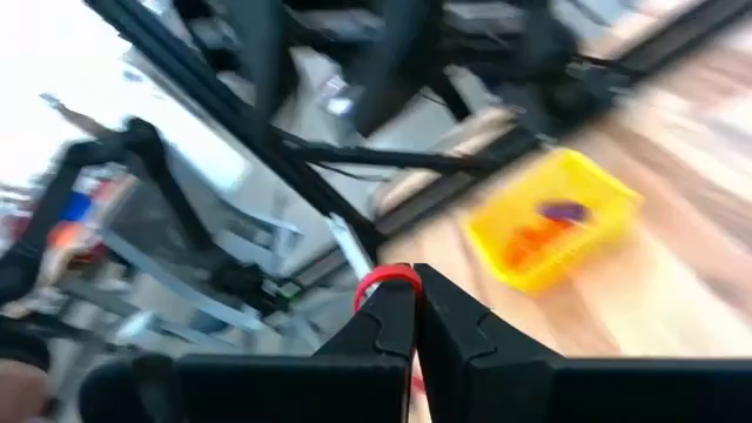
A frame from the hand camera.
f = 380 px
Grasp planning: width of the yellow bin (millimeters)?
158 millimeters.
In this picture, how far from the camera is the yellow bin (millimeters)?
462 millimeters.
